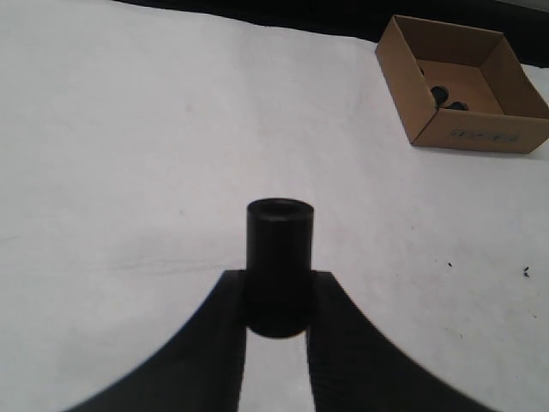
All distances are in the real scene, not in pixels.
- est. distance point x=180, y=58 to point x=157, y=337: 26.2 cm.
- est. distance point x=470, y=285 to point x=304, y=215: 28.7 cm.
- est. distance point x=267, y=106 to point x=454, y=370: 26.6 cm.
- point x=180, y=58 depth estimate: 40.9 cm.
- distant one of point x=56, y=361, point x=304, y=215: Point x=56, y=361.
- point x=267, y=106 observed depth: 40.3 cm.
